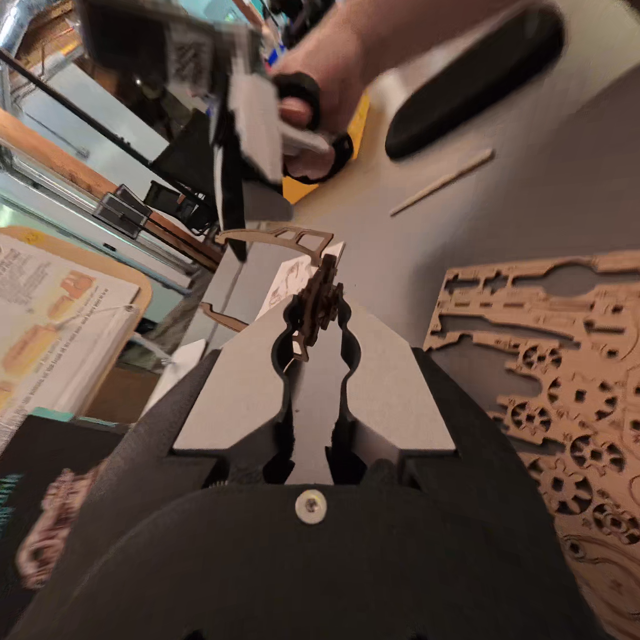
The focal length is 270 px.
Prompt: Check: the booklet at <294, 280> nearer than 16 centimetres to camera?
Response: No.

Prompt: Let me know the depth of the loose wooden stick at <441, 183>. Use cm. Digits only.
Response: 26.9

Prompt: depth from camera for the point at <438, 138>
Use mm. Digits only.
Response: 315

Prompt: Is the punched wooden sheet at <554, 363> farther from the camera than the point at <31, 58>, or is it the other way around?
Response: point at <31, 58>

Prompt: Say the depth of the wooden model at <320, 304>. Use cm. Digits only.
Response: 14.2

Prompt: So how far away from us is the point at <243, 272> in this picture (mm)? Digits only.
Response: 571

